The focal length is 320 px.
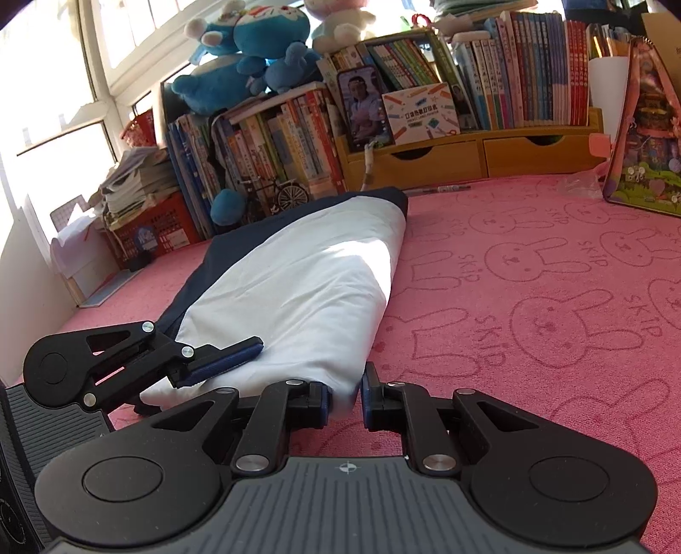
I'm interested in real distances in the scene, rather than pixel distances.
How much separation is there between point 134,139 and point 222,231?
35.8cm

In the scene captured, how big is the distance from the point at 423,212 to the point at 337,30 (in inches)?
15.64

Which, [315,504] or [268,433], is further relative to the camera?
[268,433]

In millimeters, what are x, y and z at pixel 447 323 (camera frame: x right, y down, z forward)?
(78, 23, 243)

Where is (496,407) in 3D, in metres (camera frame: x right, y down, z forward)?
(0.040, 0.031, 0.076)

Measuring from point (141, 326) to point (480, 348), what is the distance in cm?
22.1

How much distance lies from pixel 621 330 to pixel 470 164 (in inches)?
16.05

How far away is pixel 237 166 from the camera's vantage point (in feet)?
2.028

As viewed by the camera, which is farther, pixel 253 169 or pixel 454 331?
pixel 253 169

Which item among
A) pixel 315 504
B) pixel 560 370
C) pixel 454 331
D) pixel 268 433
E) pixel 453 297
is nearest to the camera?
pixel 315 504

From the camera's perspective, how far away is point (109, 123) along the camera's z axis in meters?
0.737

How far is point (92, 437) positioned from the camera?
105 millimetres

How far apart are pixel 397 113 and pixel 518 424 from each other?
530 millimetres

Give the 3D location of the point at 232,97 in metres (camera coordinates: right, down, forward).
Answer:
(-0.239, -0.405, 0.538)

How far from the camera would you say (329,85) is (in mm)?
529

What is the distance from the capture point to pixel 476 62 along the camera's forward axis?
411 millimetres

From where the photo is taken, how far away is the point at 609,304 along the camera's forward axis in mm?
196

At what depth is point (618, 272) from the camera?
21.8 cm

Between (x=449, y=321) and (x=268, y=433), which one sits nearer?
(x=268, y=433)

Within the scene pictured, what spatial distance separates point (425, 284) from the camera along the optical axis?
0.297 meters

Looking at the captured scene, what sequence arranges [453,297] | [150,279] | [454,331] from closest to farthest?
1. [454,331]
2. [453,297]
3. [150,279]

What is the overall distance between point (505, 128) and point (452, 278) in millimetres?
366

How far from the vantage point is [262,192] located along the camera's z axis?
638mm
